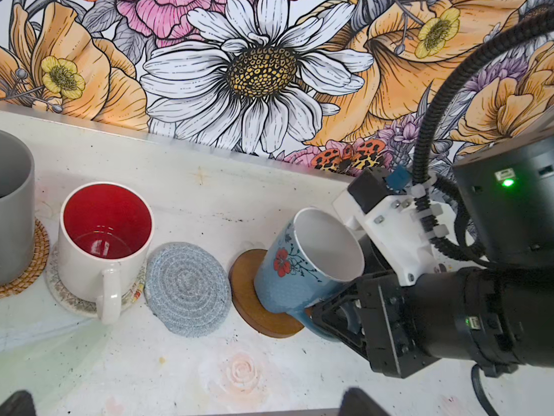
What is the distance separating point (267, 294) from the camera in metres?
0.382

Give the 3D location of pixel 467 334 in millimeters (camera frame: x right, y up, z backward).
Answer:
(115, -75, -250)

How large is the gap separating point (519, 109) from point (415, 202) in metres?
0.578

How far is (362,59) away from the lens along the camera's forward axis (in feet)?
1.846

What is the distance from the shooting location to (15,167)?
0.240 m

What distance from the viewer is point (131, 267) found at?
0.894ft

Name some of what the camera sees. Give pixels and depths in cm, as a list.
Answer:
- blue mug (293, 278): 34.4 cm
- grey-blue crochet coaster (187, 288): 36.8 cm
- brown disc coaster (272, 321): 39.8 cm
- rattan coaster (22, 283): 27.5 cm
- red-inside white mug (105, 240): 32.7 cm
- cream crochet coaster (70, 300): 28.6 cm

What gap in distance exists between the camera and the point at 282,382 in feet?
1.211

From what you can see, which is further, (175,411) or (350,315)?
(350,315)

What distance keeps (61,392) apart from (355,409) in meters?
0.271

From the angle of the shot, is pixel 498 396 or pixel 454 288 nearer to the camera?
pixel 454 288

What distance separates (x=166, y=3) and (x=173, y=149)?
7.27 inches

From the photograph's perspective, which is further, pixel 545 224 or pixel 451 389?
pixel 451 389

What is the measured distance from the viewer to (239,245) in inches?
18.04

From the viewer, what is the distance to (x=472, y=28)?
58.6cm

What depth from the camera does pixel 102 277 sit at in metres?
0.257

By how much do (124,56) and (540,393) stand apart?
734mm

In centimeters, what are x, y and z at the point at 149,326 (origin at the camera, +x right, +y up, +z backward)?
(-13.1, -11.4, -32.4)
